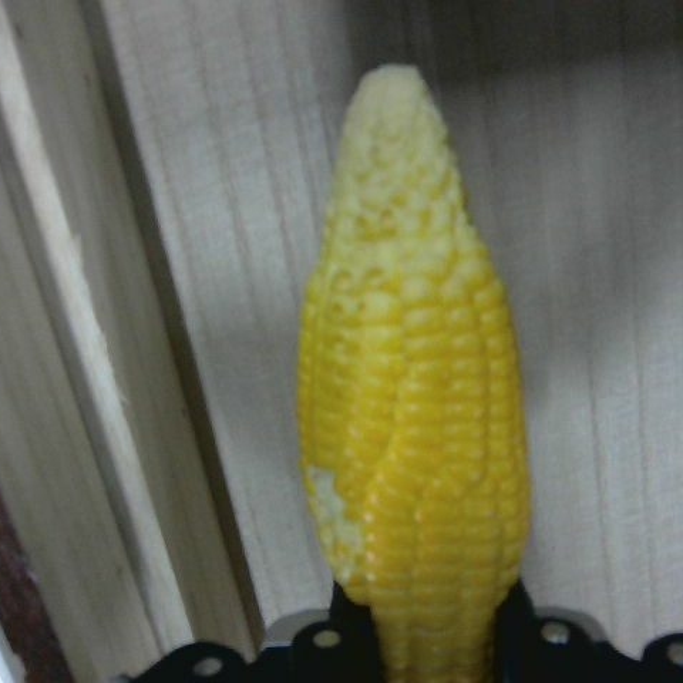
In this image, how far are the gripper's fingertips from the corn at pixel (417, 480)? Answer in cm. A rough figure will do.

6

